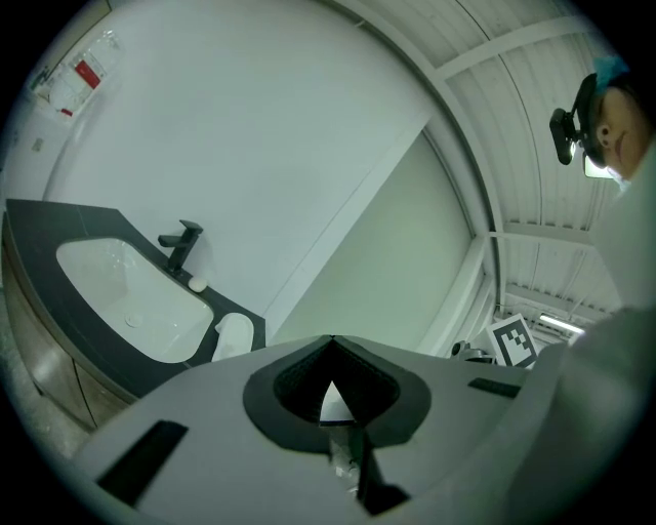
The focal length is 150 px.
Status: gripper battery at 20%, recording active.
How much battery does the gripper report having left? The gripper reports 20% battery.
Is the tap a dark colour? Yes, it's black.
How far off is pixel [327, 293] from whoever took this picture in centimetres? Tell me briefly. Estimated at 88 cm.
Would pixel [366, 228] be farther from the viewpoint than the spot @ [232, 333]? Yes.
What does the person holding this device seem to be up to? Working near a bathroom sink
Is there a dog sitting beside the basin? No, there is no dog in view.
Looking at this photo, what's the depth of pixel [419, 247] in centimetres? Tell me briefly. It's 115 cm away.
